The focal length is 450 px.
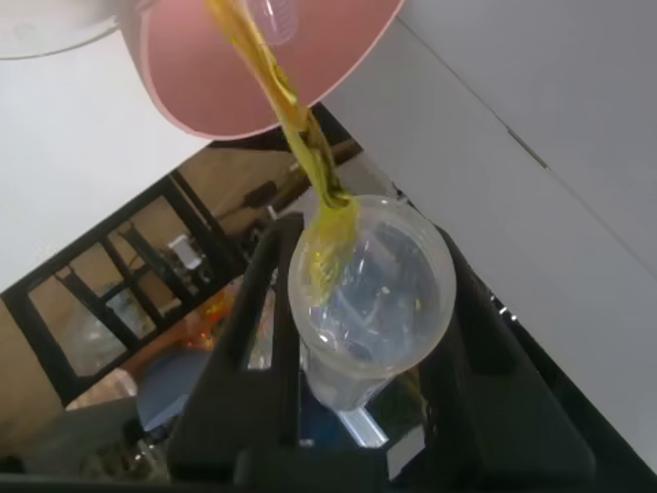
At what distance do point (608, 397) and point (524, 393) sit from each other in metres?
0.533

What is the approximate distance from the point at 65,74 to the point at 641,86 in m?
0.312

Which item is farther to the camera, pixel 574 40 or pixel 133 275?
pixel 133 275

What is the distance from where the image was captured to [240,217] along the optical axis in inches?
81.59

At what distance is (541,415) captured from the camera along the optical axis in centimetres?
7.0

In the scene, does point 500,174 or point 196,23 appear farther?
point 500,174

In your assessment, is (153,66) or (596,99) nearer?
(153,66)

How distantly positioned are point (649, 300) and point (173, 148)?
0.396 metres

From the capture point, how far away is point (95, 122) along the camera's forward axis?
0.857 ft

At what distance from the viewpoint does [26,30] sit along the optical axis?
0.599 ft

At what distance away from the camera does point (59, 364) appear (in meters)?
0.736

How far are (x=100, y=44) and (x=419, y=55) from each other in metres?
0.290

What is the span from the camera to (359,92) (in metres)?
0.581

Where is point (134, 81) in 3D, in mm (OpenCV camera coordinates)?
(-113, -96, 257)

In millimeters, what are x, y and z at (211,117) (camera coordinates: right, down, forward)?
(-58, -64, 218)

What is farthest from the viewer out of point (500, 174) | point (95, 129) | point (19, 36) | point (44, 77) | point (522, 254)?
point (522, 254)

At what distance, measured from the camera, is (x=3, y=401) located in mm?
2076

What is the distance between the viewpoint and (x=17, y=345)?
5.957ft

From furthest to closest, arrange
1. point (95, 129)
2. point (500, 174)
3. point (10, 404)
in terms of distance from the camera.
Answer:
point (10, 404), point (500, 174), point (95, 129)

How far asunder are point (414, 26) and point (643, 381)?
0.398 m

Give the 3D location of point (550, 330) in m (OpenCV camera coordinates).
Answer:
(0.264, 0.100, 0.532)

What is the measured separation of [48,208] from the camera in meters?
0.293

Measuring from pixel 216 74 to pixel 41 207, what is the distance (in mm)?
156
